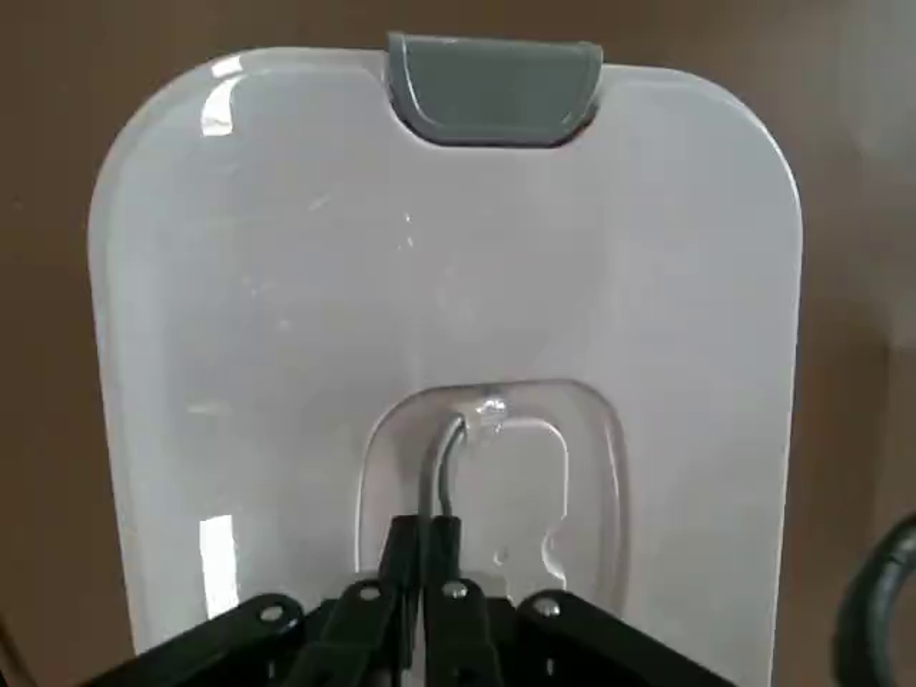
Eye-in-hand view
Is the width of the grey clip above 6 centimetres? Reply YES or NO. NO
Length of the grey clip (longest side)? 6.2 centimetres
